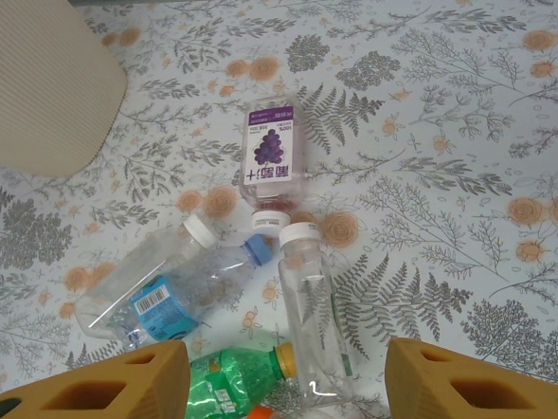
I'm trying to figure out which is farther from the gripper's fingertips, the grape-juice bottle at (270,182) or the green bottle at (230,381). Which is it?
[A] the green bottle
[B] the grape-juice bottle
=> B
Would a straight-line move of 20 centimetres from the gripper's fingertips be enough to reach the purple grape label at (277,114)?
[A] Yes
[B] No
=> B
